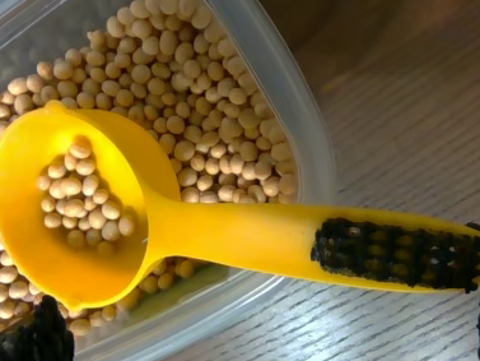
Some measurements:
The yellow scoop is located 2.9 cm from the end effector's fingertips.
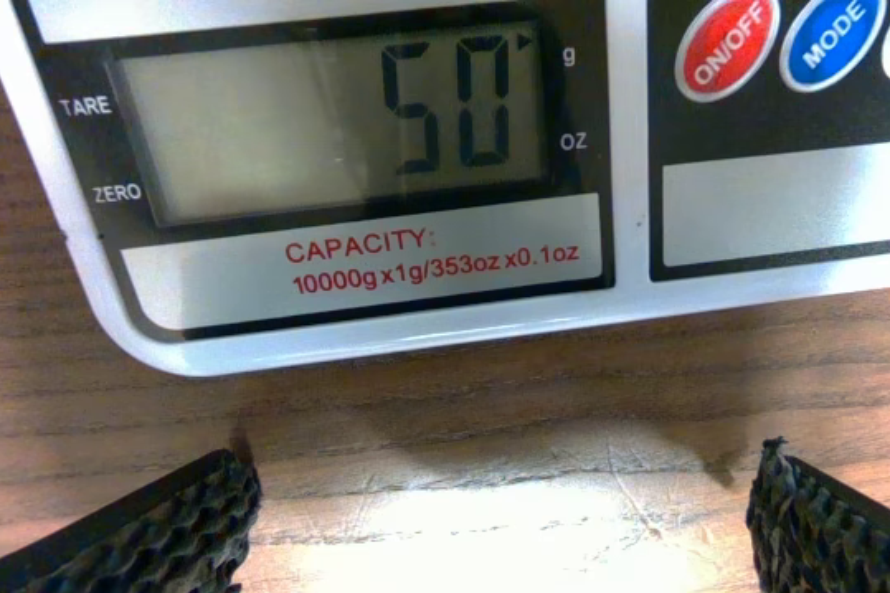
The scale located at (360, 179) is located 5.8 cm from the end effector's fingertips.
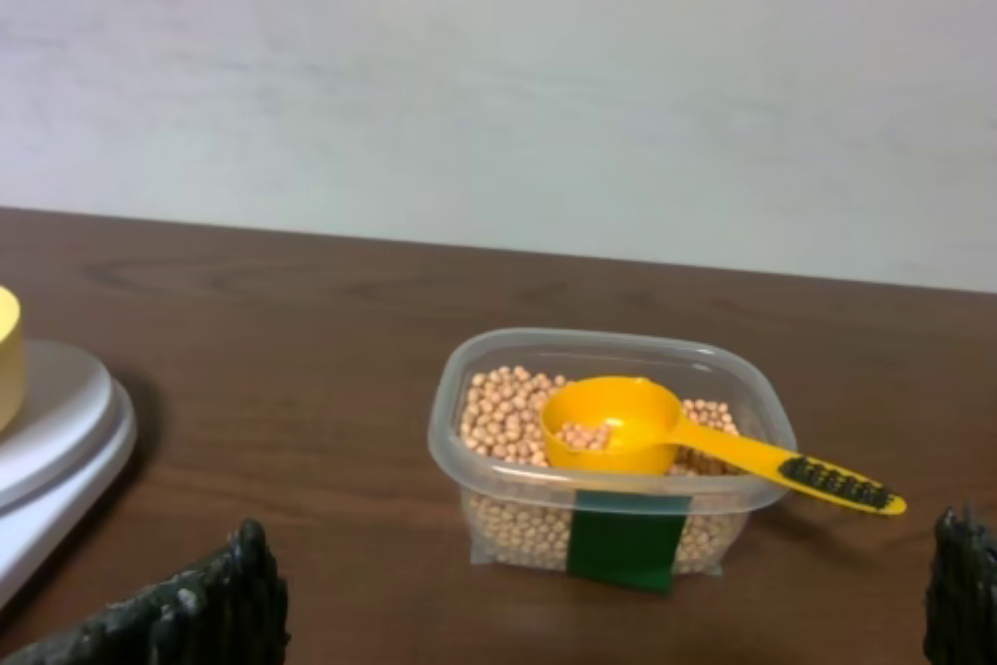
The scale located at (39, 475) is located 30.1 cm from the end effector's fingertips.
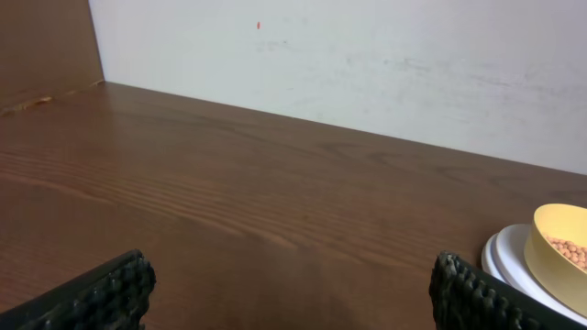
The bowl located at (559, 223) is located 35.0 cm from the end effector's fingertips.
